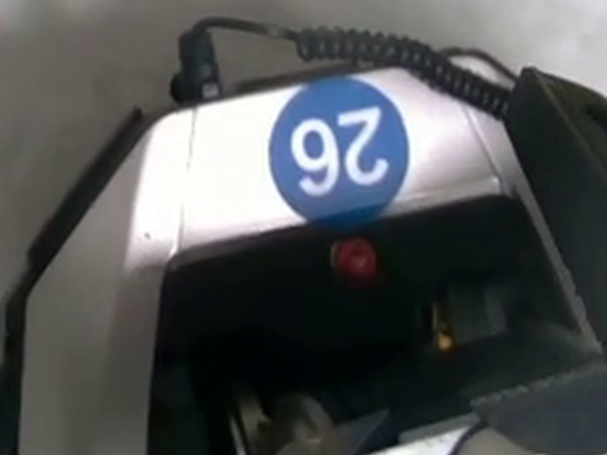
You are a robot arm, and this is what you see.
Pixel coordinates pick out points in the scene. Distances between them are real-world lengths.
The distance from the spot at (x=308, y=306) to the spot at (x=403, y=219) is 3 inches.
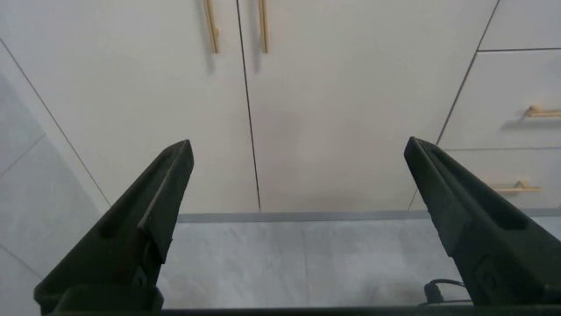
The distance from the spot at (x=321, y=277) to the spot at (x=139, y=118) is 23 inches.
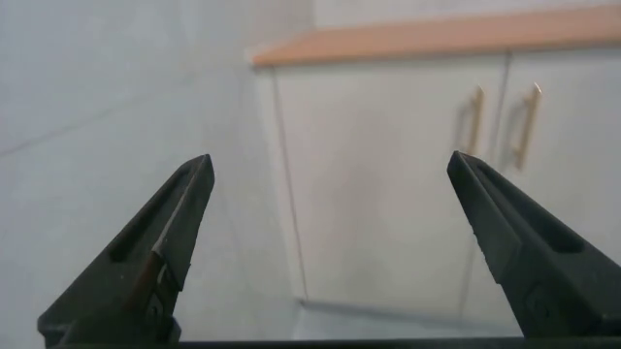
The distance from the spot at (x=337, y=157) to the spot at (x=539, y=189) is 16 inches.
